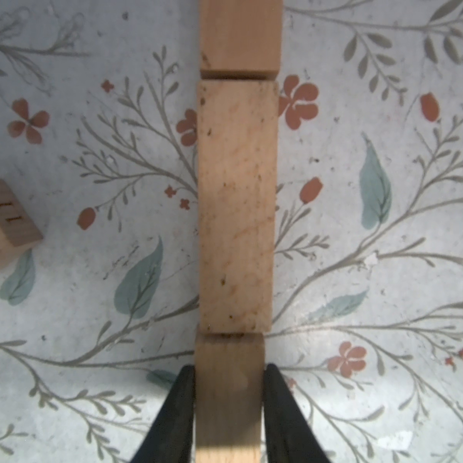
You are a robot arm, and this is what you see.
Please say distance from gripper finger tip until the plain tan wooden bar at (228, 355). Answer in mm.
14mm
